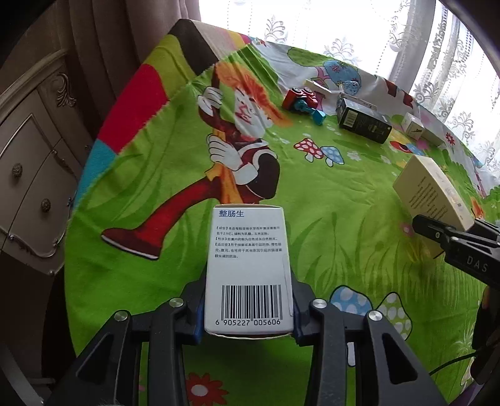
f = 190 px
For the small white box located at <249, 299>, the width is 39 millimetres.
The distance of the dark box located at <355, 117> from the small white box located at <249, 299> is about 278 millimetres.
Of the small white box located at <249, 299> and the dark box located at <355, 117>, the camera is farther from the dark box.
